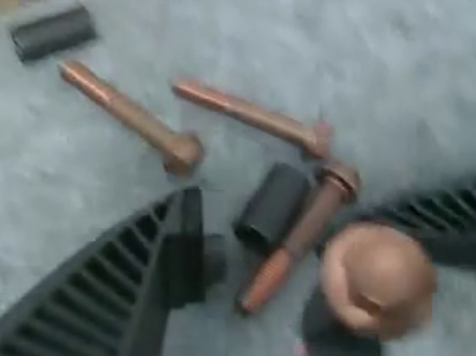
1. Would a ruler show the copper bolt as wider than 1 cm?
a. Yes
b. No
a
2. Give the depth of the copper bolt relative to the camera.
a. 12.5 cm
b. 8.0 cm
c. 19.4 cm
a
